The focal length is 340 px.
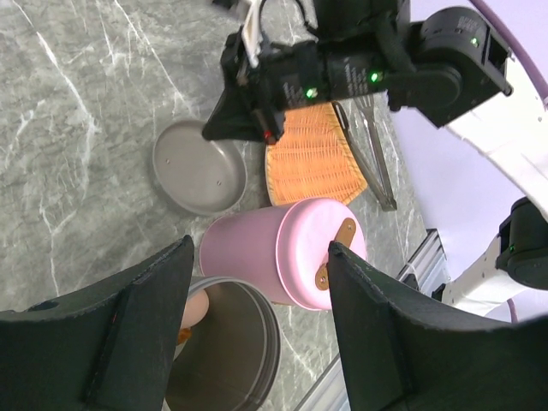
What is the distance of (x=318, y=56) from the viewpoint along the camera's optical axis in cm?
28.5

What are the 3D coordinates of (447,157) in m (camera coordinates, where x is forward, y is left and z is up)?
(0.778, -0.408, 0.118)

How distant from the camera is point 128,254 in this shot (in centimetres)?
34.7

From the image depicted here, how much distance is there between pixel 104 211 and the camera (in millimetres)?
336

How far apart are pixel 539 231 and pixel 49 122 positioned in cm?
51.2

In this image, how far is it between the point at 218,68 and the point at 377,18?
0.264m

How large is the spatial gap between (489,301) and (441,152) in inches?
16.51

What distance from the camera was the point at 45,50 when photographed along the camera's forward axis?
12.49 inches

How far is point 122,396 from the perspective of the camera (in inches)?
3.29

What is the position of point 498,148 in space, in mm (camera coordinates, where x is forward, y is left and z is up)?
(285, -194, 51)

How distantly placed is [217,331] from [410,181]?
64.5 centimetres

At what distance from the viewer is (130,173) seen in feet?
1.175

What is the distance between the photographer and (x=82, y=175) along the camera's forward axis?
0.327 meters

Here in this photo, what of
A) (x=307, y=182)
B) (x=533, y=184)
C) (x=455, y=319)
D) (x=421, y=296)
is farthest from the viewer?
(x=307, y=182)

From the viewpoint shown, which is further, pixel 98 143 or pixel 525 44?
pixel 525 44

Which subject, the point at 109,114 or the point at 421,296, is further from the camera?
the point at 109,114

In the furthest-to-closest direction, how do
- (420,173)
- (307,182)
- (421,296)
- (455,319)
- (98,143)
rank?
1. (420,173)
2. (307,182)
3. (98,143)
4. (421,296)
5. (455,319)

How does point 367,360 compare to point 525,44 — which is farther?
point 525,44

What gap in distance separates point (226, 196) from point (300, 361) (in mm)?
272

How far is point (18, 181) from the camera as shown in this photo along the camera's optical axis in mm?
291

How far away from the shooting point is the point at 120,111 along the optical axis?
0.358 metres

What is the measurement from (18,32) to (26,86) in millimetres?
50

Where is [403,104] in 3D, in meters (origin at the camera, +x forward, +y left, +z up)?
(0.270, -0.106, 0.084)
